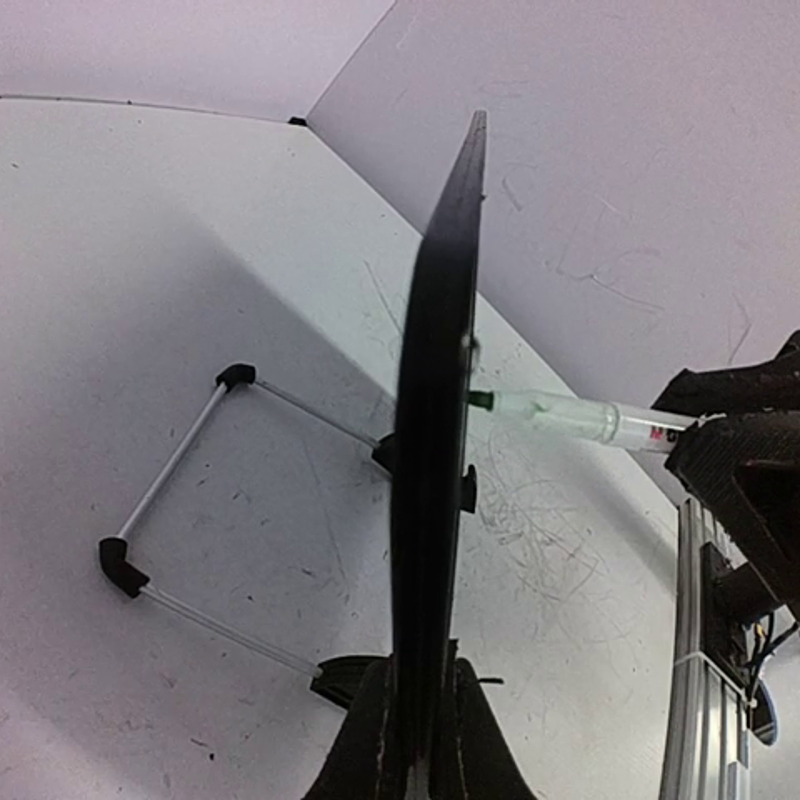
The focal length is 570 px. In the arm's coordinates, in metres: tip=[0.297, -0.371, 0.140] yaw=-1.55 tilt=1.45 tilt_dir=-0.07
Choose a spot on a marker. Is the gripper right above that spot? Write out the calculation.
Marker: at (610, 424)
Spot straight below the gripper: (188, 790)
Error right in the picture ≈ 0.020 m
Error up in the picture ≈ 0.049 m
Picture right, in the arm's axes = (cos(yaw), sin(yaw)) = (cos(-1.55), sin(-1.55)) = (0.021, -1.000)
Picture up, in the arm's axes = (-sin(yaw), cos(yaw)) = (1.000, 0.021)
Move = error right · picture right + error up · picture up = 0.020 · (0.021, -1.000) + 0.049 · (1.000, 0.021) = (0.049, -0.019) m
Goal = tip + move = (0.297, -0.371) + (0.049, -0.019) = (0.346, -0.390) m
Length of the move = √(0.049² + (-0.019)²) = 0.053 m
Lined up (within 0.02 m)? 0.053 ≥ 0.02, so no
